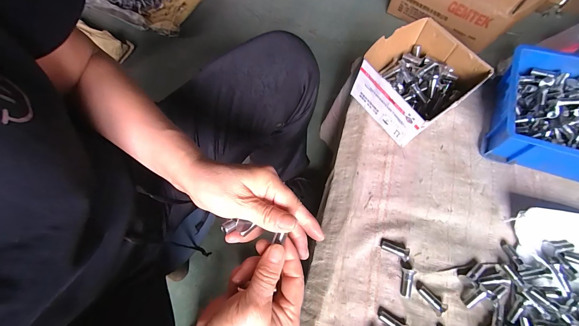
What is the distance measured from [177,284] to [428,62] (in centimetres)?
69.2

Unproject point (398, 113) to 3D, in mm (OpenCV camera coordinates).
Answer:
(157, -72, 387)

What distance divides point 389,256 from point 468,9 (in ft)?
2.728

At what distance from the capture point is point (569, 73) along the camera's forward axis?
412 mm

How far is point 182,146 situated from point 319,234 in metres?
0.153

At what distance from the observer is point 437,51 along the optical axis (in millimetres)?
442

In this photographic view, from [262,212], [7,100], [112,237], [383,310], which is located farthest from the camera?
[383,310]

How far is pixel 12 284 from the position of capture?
0.171 metres

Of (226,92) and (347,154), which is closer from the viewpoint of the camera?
(226,92)

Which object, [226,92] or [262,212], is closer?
[262,212]

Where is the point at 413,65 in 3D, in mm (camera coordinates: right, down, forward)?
(208, -163, 451)

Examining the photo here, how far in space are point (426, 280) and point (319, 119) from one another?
0.576m

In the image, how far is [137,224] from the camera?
33.6cm

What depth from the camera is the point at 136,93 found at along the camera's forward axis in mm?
282

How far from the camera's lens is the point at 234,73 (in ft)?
1.230

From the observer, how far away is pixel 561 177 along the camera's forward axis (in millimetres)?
412

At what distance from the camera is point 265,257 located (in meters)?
0.237

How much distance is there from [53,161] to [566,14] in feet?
5.007

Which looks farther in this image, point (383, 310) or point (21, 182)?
point (383, 310)

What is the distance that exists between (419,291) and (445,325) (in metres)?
0.050

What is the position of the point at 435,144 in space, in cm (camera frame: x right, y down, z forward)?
(23.6, -2.9, 43.5)

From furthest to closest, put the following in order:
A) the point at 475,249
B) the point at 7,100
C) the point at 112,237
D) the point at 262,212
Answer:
the point at 475,249 > the point at 112,237 > the point at 262,212 > the point at 7,100

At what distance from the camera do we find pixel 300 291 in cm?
24.2
